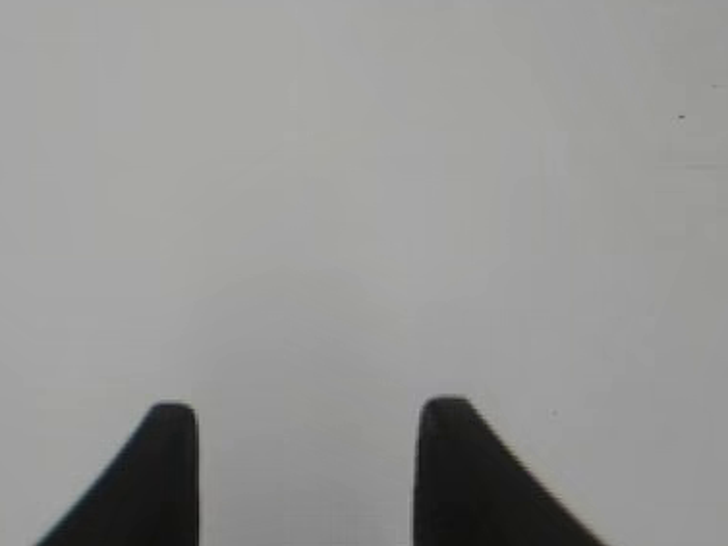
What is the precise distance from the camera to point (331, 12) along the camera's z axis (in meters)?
0.59

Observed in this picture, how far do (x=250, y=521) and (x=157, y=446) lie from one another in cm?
29.0

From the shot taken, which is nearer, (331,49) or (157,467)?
(157,467)

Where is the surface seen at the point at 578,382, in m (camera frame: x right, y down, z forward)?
(0.086, 0.044, 0.402)

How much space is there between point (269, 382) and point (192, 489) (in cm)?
31.1

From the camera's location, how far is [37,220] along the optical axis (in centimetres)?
50.5

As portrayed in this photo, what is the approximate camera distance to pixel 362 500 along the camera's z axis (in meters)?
0.38

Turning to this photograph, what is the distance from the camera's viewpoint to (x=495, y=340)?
16.52 inches

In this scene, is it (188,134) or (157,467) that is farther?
(188,134)

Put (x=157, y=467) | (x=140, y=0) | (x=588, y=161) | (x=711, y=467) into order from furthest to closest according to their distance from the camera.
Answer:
(x=140, y=0) > (x=588, y=161) > (x=711, y=467) > (x=157, y=467)

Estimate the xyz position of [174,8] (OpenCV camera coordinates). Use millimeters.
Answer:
(-126, -177, 618)

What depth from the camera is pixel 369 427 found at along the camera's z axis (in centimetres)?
40.1

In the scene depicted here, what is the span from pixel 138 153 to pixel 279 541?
249mm

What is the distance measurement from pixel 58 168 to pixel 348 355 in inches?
8.68

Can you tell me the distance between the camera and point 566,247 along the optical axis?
0.45 m

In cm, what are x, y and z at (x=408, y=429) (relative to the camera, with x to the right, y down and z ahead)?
(1.8, 6.3, 39.8)

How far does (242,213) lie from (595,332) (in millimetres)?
185

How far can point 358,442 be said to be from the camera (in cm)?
39.7

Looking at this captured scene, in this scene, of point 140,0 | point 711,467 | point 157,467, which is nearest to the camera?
point 157,467

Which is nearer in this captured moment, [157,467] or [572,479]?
[157,467]

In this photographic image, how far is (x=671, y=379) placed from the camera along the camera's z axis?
397 mm

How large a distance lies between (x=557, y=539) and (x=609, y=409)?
313 millimetres

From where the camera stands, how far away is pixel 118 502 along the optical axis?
92 mm
